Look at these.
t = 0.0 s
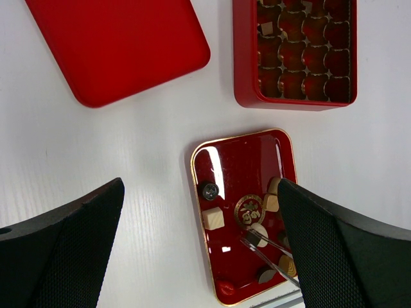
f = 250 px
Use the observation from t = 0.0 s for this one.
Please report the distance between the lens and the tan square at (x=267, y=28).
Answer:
34.9 cm
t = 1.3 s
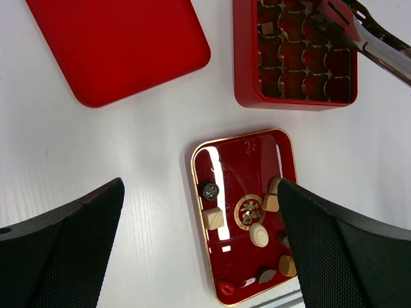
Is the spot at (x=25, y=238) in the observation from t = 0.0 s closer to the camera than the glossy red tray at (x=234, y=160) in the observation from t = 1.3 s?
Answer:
yes
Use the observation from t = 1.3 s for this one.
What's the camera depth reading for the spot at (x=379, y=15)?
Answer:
48.4 cm
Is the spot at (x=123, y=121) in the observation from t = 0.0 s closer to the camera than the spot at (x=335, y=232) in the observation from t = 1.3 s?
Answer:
no
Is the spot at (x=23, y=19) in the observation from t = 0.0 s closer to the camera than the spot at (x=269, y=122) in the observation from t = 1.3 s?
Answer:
yes
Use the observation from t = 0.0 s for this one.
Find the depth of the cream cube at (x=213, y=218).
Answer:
34.7 cm
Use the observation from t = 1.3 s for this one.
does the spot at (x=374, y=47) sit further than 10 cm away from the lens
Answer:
yes
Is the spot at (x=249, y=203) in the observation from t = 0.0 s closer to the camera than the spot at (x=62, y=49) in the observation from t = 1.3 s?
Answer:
no
